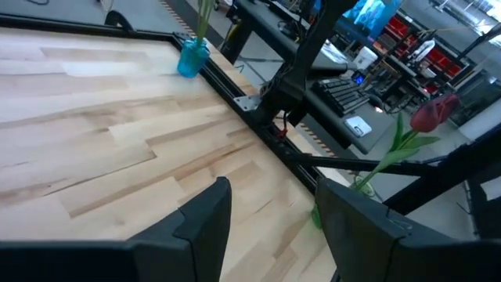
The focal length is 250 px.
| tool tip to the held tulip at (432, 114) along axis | 9.1 inches |
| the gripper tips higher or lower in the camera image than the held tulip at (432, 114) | Lower |
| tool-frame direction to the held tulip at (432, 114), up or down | Down |
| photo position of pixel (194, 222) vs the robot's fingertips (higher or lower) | Lower |
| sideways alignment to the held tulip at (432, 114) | Right by 9.0 inches |
